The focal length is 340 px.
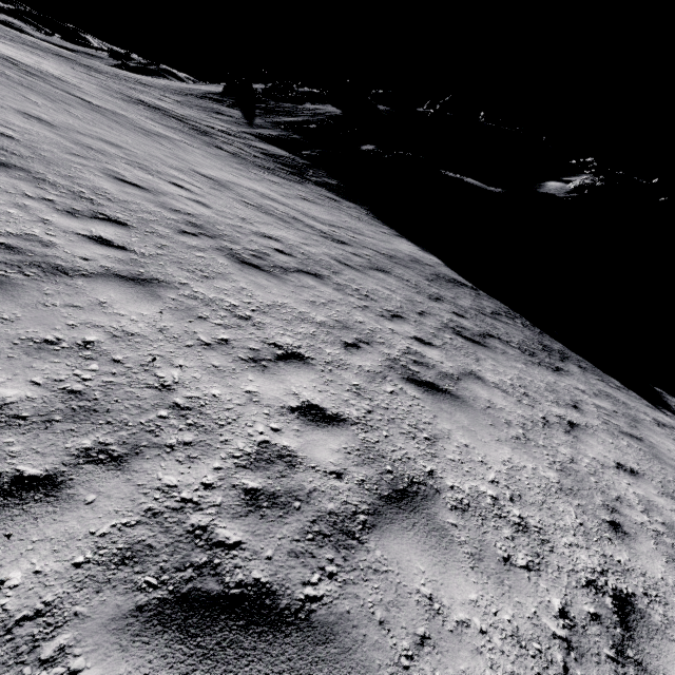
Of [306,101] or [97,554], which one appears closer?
[97,554]

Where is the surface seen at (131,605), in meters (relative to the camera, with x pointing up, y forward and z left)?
(-1.35, 1.69, 1.03)

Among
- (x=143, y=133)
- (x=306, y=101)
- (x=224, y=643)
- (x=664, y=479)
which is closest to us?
(x=224, y=643)

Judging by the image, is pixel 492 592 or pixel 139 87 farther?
pixel 139 87

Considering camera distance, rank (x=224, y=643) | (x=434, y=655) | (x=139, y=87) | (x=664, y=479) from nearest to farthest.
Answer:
(x=224, y=643), (x=434, y=655), (x=664, y=479), (x=139, y=87)

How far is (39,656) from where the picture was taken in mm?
1434

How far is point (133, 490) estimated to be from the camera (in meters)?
2.16

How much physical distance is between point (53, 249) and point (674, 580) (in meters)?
8.22

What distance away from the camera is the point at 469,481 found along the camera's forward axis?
12.3 ft

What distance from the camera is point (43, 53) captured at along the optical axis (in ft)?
93.2

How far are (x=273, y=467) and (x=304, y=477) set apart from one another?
0.89 ft

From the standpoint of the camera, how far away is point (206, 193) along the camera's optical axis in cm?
1046

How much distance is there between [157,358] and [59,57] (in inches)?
1750

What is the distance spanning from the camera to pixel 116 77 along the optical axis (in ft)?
102

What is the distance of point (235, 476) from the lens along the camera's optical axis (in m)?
2.56

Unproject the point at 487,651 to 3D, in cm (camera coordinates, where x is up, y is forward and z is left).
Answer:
(-209, 225, -100)

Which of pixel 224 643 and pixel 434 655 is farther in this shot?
pixel 434 655

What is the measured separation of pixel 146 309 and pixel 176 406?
5.33 ft

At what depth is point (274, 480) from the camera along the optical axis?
105 inches

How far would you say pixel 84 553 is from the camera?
1791 mm

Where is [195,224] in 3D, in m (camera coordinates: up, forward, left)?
(2.51, 7.48, 3.15)

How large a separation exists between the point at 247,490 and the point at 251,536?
1.10ft

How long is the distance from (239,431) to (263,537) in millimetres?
931
